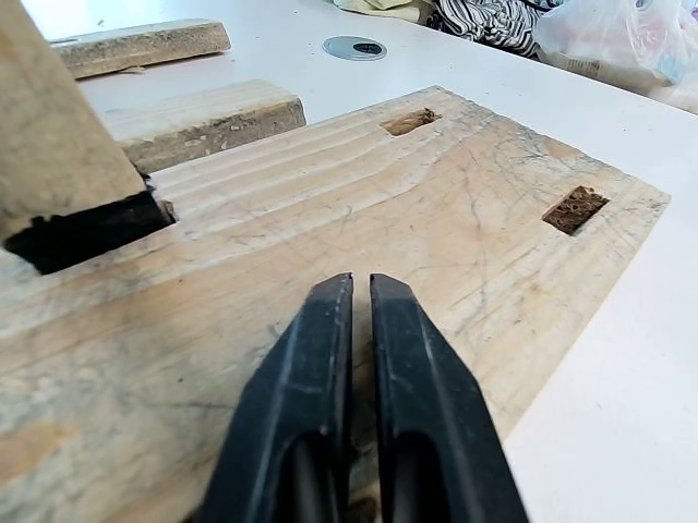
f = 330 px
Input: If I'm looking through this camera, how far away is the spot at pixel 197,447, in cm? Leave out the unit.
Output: 7.5
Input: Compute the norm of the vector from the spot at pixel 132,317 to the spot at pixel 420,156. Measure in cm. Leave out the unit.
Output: 13.2
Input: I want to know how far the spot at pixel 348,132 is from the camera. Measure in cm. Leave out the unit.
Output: 17.0
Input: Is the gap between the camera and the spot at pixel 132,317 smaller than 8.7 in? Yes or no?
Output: Yes
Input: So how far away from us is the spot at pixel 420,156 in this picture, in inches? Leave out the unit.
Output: 6.2
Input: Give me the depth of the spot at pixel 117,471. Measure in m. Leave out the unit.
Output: 0.077
